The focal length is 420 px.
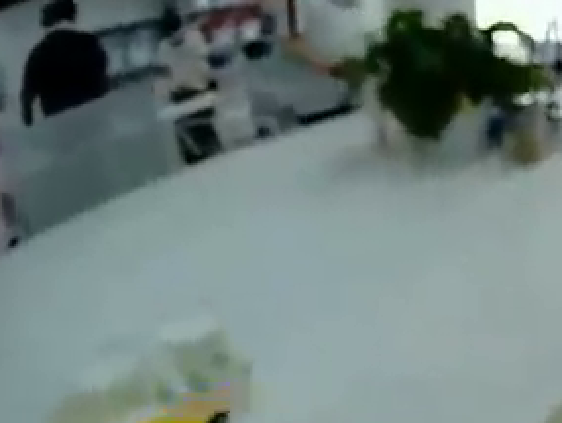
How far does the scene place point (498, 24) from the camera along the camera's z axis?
2.150 feet

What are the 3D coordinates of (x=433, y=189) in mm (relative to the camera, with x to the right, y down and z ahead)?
(244, -36, 642)

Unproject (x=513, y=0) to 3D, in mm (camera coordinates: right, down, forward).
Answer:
(2855, -2929, 4466)

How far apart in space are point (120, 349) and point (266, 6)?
548.3cm

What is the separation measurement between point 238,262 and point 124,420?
33.7cm

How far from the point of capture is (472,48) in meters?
0.637

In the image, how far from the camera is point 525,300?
0.342 m

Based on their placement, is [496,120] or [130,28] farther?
[130,28]

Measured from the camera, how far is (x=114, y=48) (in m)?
4.349

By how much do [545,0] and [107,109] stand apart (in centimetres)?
534.2

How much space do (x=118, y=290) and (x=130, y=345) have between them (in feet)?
0.481

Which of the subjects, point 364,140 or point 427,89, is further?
point 364,140

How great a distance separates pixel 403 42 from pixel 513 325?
539 millimetres

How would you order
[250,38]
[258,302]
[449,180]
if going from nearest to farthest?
[258,302] < [449,180] < [250,38]

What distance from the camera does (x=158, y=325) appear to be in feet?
1.499

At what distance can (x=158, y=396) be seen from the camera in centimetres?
25.2

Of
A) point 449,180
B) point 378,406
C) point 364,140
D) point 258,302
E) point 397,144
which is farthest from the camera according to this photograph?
point 364,140

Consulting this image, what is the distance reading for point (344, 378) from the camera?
318 mm

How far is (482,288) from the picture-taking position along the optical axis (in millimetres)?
378

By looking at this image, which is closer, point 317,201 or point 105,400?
point 105,400

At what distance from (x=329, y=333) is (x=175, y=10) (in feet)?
16.803

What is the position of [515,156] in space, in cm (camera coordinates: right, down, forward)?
(43.1, -11.0, 68.7)

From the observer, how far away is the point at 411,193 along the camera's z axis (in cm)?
64.6
